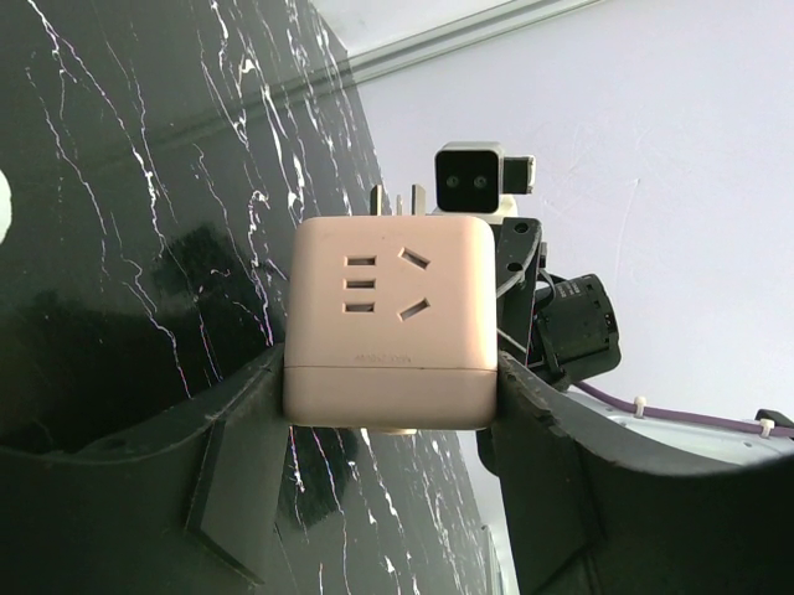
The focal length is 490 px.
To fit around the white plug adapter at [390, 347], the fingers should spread 6 centimeters.
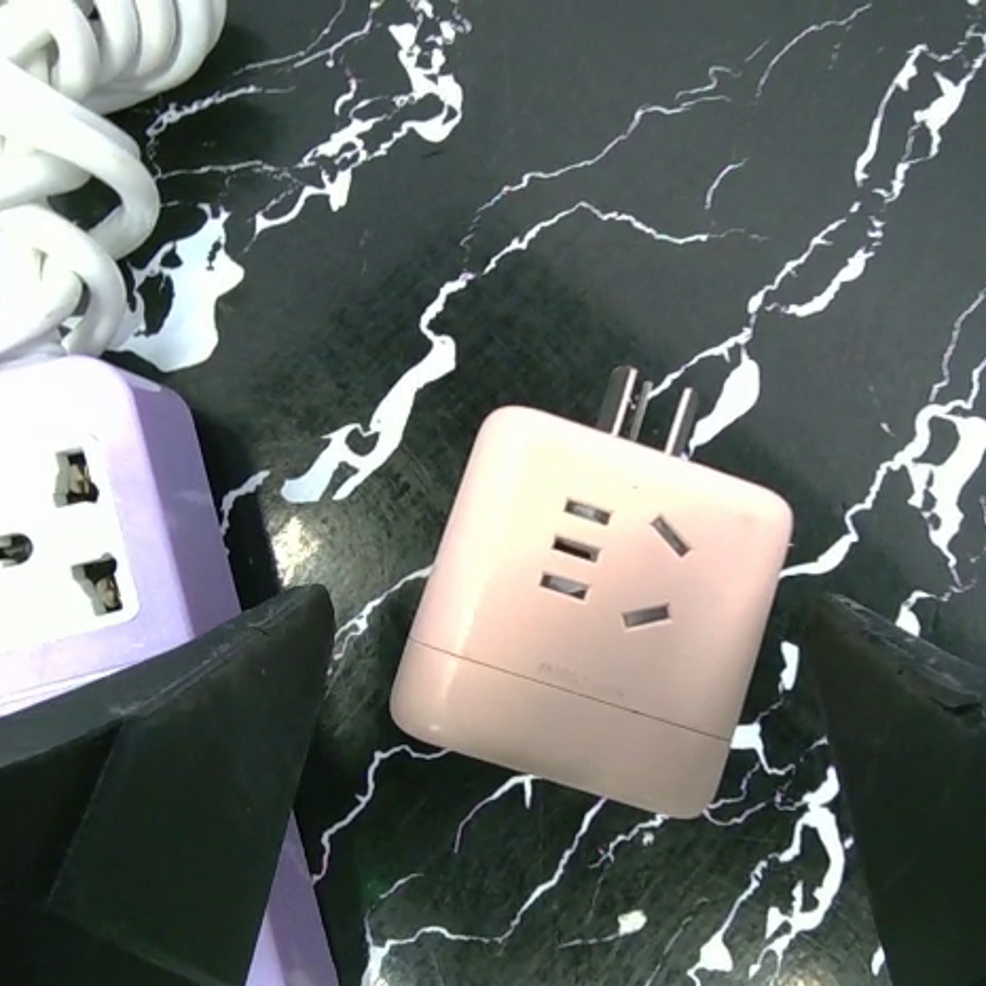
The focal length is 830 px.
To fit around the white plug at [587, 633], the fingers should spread 6 centimeters.
